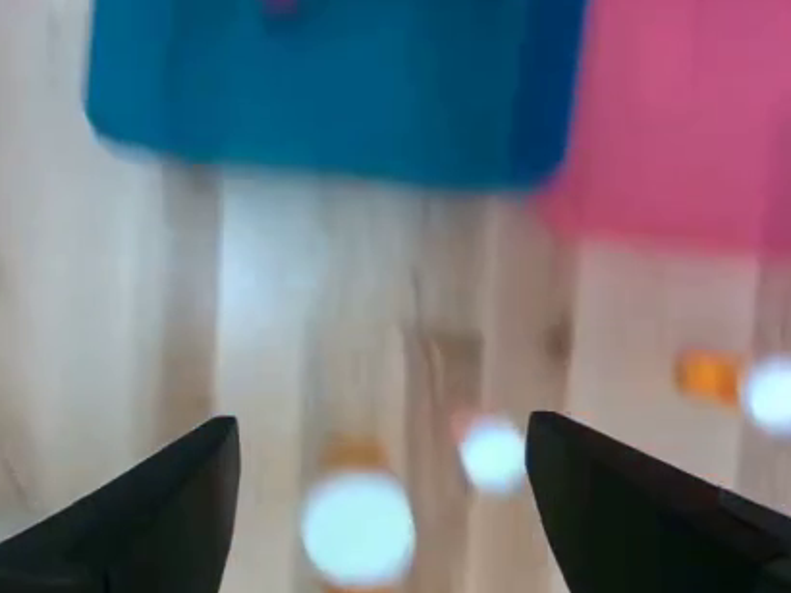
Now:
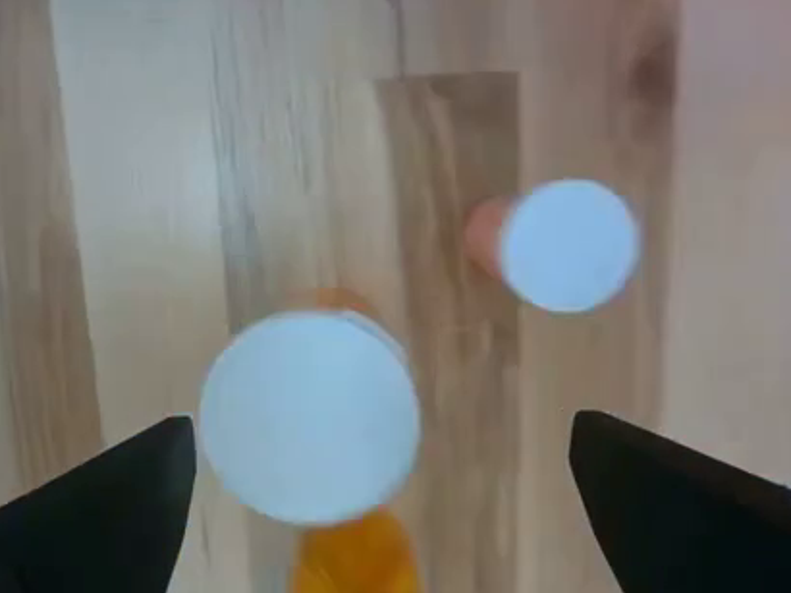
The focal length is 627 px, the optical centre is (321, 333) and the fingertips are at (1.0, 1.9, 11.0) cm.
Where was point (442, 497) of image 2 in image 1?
[419, 581]
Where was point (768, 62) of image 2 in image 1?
[622, 339]
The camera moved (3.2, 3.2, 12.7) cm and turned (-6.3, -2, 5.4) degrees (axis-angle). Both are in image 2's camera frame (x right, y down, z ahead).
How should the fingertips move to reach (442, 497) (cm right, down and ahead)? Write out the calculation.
In image 1: (419, 581)
Lens distortion: small, but the parallax is too slight for a reliable depth
Depth by eye ≈ 19.7 cm
Right of the camera = (x − centre x) × depth / focal length = (442 − 321) × 19.7 / 627 = 3.8 cm
Down from the camera = (y − centre y) × depth / focal length = (497 − 333) × 19.7 / 627 = 5.2 cm
From the fingertips = (right, down, depth) − fingertips = (3.8, 5.2, 19.7) − (1.0, 1.9, 11.0) = (2.8, 3.3, 8.7) cm
Would the fingertips close on that exact spot? no
